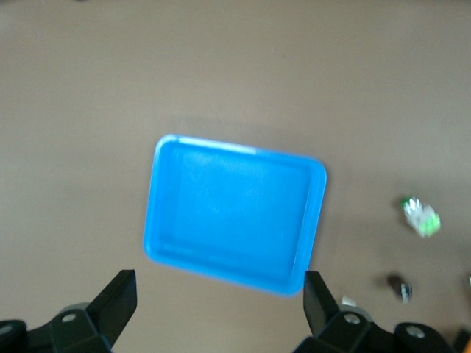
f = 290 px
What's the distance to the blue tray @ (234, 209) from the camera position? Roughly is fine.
57 centimeters
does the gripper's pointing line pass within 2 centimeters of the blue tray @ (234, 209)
no
